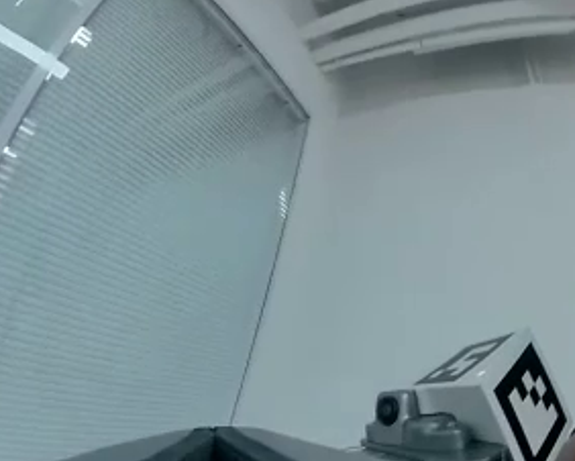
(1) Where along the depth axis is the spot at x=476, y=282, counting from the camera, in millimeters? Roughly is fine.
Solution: The depth is 1130 mm.
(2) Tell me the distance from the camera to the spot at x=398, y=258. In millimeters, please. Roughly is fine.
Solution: Around 1309 mm.
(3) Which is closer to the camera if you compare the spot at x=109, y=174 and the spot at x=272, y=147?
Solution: The spot at x=109, y=174, it seems.
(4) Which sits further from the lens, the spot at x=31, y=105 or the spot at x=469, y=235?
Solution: The farther one is the spot at x=469, y=235.
